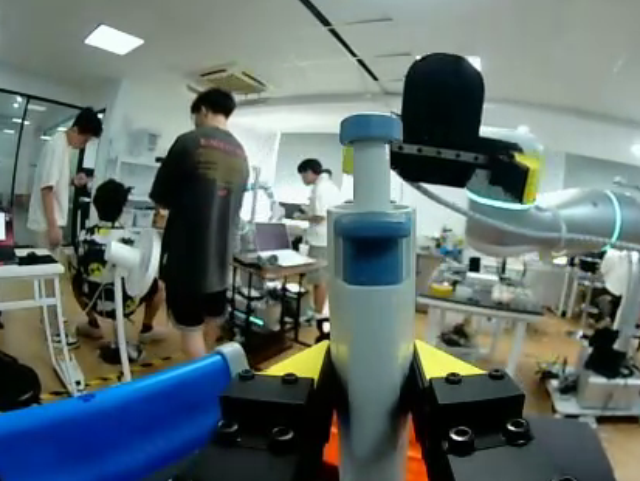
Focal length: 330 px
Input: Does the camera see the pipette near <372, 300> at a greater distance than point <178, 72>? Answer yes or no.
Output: no
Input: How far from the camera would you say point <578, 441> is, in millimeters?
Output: 411 mm
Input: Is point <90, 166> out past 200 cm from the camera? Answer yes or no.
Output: yes
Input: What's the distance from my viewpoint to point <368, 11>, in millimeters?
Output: 2001 mm
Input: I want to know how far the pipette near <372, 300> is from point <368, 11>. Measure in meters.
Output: 2.583 m
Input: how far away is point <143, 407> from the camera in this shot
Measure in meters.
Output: 0.185 m
